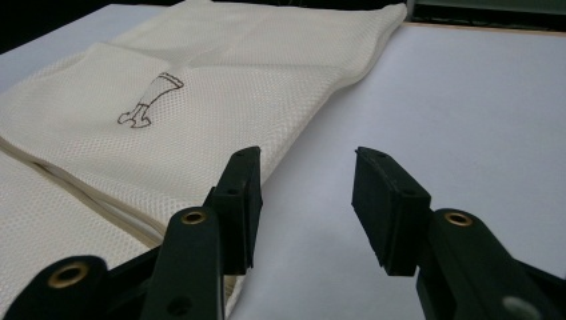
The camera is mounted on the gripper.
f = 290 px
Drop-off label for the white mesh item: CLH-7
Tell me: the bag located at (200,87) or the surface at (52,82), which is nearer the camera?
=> the bag located at (200,87)
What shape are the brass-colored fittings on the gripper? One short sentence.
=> They are round rings with a hole in the middle.
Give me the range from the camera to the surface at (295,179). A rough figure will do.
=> 22 centimetres
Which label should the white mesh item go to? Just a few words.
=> Label CLH-7
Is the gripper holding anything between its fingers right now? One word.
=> No
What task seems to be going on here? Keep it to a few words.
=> Handling a white mesh fabric item
